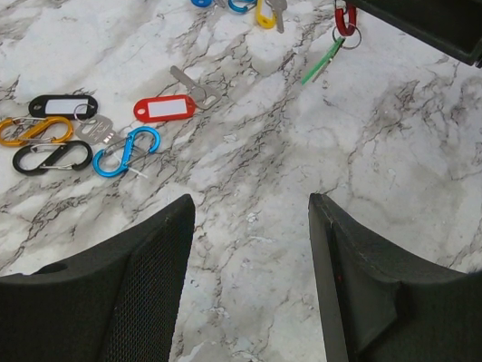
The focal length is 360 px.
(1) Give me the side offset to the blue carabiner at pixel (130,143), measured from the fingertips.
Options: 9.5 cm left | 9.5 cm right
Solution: 9.5 cm left
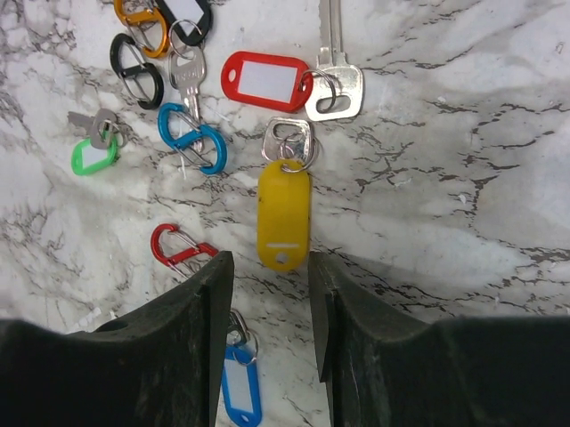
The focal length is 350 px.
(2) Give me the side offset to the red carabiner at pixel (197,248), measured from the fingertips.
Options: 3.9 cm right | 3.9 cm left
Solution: 3.9 cm left
